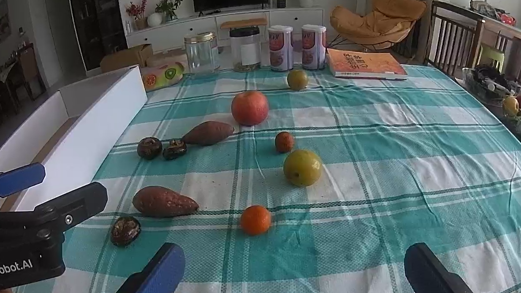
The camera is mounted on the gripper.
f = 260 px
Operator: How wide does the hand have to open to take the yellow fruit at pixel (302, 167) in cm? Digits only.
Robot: 5.0
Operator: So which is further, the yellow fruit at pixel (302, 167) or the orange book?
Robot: orange book
